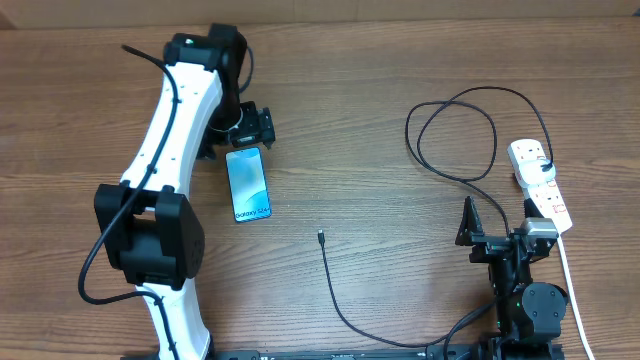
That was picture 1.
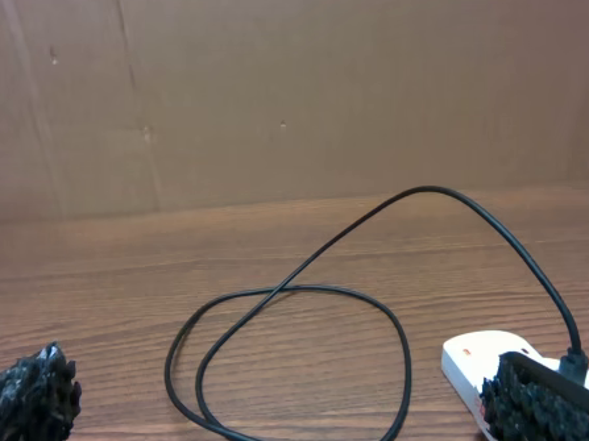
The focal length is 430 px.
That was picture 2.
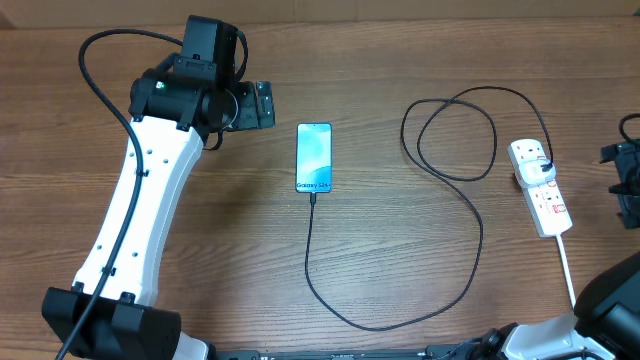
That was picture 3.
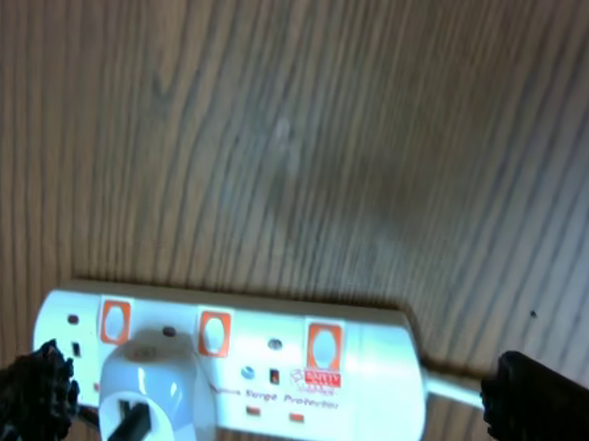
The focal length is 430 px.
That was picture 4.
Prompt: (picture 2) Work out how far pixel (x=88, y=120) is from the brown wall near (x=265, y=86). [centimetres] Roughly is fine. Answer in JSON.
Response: {"result_cm": 25}

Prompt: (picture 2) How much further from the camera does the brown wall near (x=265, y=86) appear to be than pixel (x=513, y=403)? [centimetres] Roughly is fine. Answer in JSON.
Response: {"result_cm": 48}

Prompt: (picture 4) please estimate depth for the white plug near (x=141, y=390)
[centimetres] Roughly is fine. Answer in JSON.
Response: {"result_cm": 18}

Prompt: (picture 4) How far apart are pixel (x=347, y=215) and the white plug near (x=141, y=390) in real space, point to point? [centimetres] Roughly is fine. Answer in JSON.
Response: {"result_cm": 12}

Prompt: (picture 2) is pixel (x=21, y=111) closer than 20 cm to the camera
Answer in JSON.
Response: {"result": false}

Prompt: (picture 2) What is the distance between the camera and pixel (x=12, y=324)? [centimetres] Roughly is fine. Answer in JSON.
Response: {"result_cm": 41}

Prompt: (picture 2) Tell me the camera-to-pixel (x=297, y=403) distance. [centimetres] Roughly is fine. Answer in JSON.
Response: {"result_cm": 31}

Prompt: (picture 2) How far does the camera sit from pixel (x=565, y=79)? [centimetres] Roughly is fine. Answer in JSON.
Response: {"result_cm": 58}

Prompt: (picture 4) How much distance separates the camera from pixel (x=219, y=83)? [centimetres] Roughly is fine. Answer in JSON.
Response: {"result_cm": 20}

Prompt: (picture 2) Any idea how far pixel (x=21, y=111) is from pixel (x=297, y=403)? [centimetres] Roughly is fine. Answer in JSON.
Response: {"result_cm": 54}

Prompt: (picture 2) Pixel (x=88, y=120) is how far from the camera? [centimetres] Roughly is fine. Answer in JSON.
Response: {"result_cm": 58}

